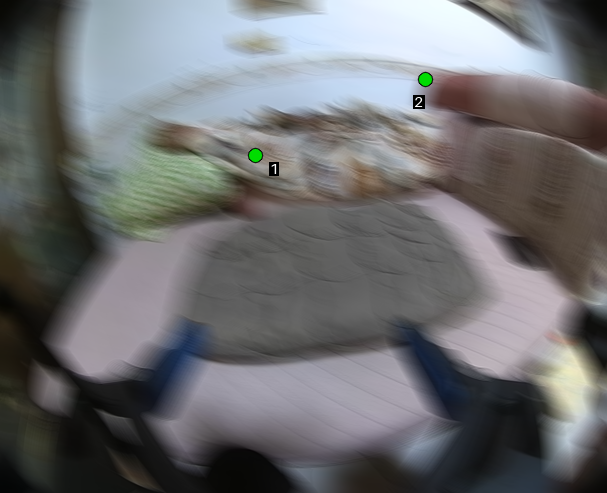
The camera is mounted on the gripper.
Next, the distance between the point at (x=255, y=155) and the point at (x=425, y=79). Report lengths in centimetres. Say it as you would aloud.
ninety-nine centimetres
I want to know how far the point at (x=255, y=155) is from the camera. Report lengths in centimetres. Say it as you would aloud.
seventy-four centimetres
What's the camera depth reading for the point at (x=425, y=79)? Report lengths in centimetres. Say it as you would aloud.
eighty-four centimetres
